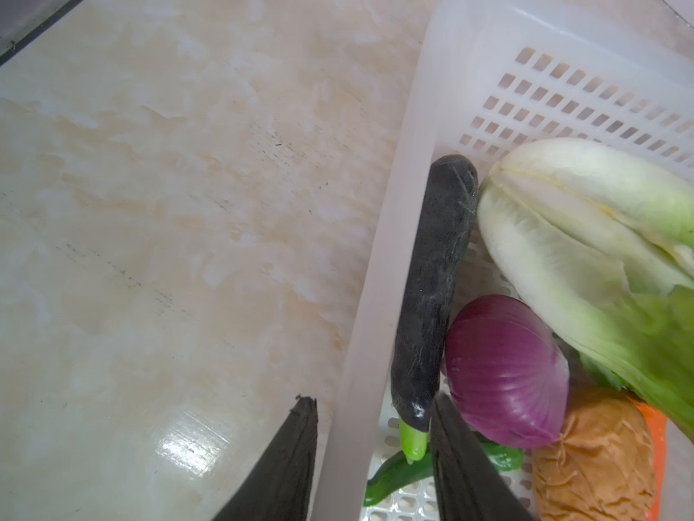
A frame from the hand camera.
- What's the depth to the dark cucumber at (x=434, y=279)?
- ~15.7 centimeters
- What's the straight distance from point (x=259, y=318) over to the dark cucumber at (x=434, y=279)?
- ~10.7 centimeters
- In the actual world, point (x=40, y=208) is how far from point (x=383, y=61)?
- ~24.1 centimeters
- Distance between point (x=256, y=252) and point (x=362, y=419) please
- ~12.7 centimeters
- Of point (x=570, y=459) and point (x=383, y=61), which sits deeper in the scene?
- point (x=383, y=61)
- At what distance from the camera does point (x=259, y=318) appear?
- ~18.4 centimeters
